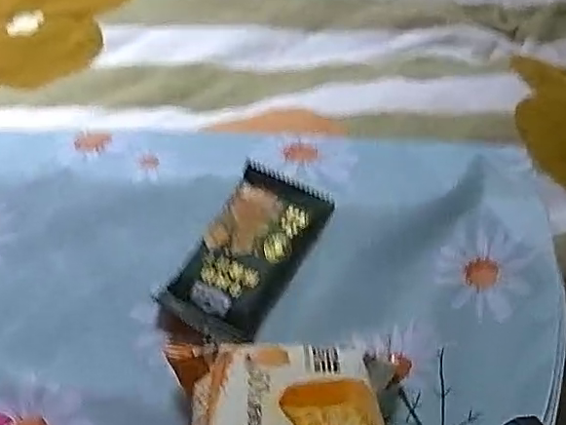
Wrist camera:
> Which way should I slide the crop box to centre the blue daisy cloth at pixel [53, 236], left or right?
left
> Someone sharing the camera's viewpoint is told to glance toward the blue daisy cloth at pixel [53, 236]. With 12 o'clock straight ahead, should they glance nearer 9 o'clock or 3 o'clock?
9 o'clock
